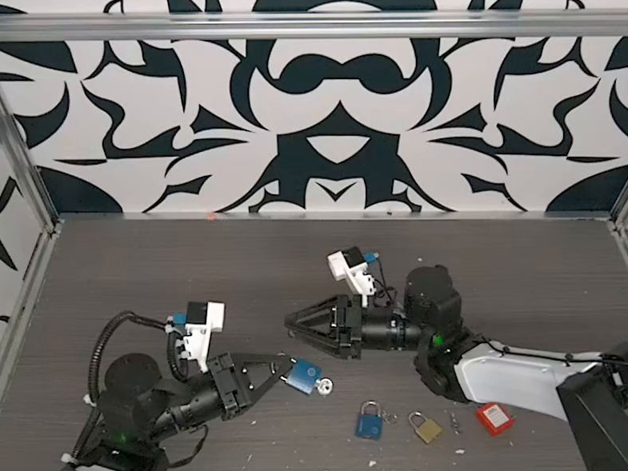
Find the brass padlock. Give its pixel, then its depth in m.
(429, 429), 0.947 m
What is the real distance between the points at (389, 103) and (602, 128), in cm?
40.7
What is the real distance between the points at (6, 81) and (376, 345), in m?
0.780
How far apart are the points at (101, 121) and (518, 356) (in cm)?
84.2
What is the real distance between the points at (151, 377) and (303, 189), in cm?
69.2
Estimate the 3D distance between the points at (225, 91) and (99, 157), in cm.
29.4
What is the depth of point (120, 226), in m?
1.269
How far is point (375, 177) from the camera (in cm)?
121.8
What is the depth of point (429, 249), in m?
1.248
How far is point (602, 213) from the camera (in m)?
1.290
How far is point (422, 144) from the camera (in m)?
1.162
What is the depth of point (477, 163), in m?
1.190
